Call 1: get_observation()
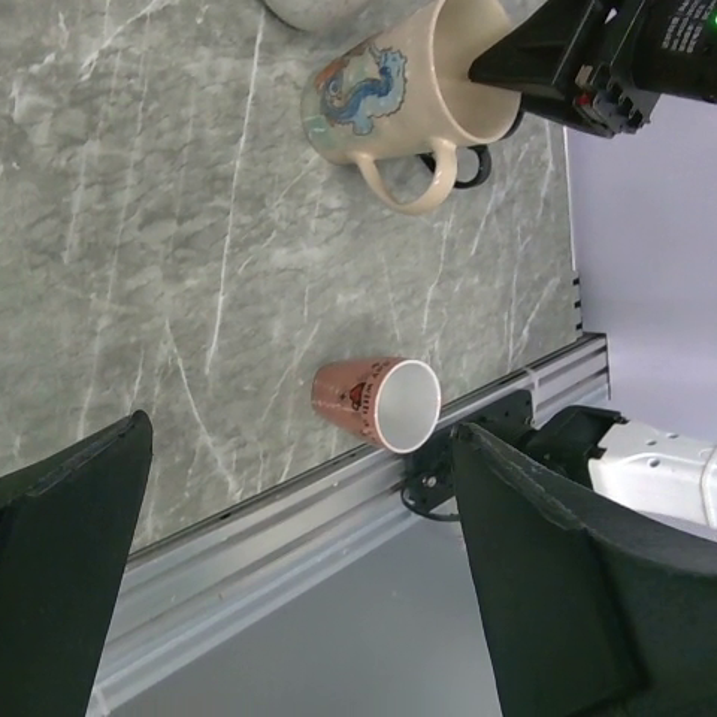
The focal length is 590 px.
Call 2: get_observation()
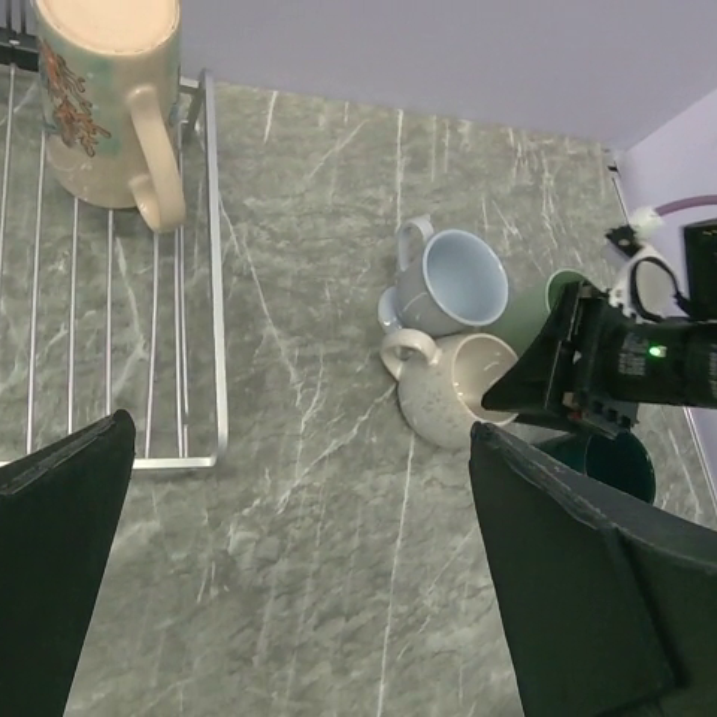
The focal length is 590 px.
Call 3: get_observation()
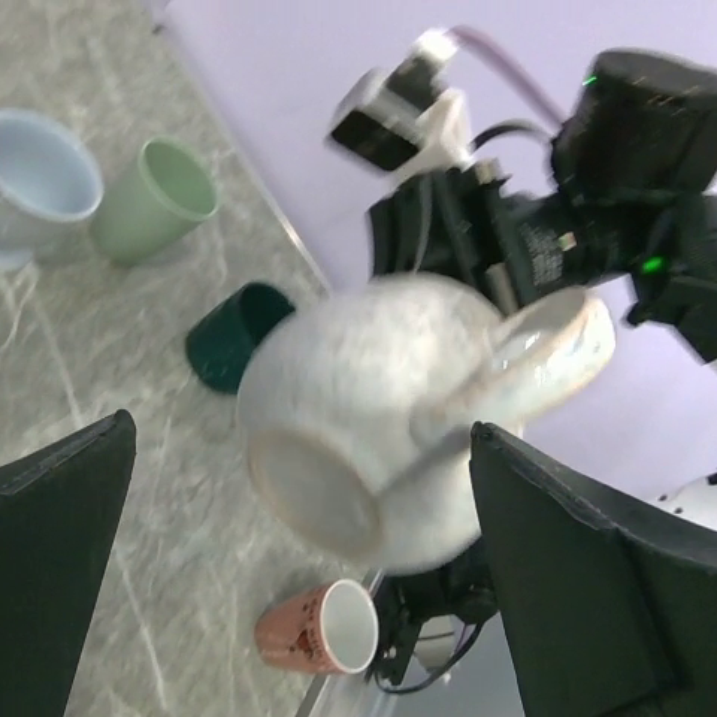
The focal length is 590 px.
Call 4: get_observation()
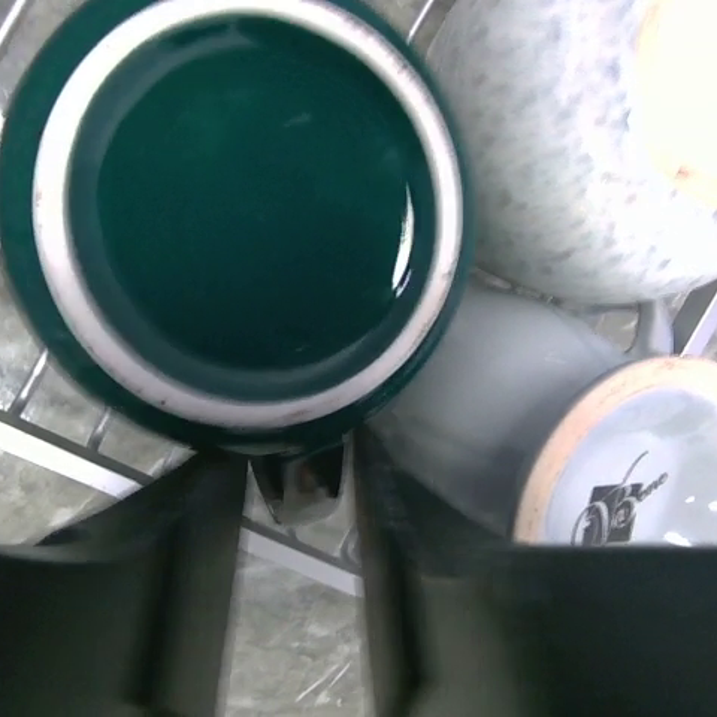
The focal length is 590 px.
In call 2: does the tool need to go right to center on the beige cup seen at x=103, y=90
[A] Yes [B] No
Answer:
[B]
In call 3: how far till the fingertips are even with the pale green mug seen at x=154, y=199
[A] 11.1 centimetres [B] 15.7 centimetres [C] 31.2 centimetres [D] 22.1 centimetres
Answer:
[C]
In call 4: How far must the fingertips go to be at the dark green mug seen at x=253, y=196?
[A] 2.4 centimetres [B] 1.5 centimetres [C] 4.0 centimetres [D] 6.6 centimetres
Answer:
[D]
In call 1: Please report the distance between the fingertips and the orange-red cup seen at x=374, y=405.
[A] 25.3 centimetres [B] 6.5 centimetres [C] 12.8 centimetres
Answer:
[A]
